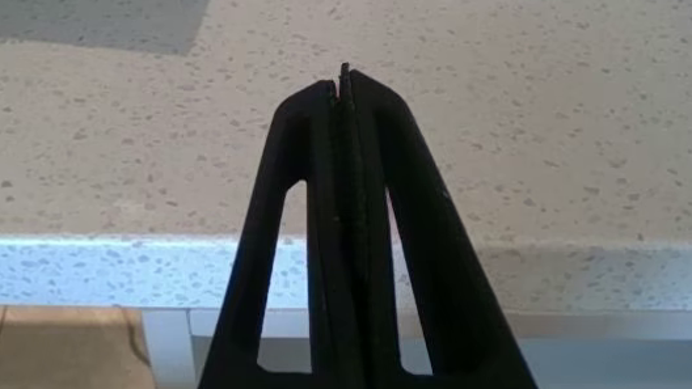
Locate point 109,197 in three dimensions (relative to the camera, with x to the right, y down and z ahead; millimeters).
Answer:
(-79, 1, 277)

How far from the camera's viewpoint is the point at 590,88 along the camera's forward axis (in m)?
0.325

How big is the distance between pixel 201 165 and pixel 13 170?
0.065 metres

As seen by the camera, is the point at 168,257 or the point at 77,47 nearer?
the point at 168,257

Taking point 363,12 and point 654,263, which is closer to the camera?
point 654,263

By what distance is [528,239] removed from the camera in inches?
10.99

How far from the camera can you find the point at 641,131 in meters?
0.314

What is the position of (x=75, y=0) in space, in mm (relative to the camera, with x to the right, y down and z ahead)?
(-114, -82, 344)

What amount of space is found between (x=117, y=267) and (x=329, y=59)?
11.4cm

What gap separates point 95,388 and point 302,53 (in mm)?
946

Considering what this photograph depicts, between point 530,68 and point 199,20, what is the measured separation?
0.132 meters

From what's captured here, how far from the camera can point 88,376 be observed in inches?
45.84

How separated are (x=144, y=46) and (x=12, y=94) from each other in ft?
0.177

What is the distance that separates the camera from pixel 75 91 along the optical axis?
30.9 cm

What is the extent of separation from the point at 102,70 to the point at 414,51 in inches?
4.76

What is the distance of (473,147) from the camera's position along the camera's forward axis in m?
0.302

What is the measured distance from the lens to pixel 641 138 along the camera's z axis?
31.2 centimetres

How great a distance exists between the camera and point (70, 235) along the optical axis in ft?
0.878

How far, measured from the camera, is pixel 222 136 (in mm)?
297

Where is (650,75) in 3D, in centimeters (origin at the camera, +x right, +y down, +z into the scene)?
(11.5, -4.6, 33.3)
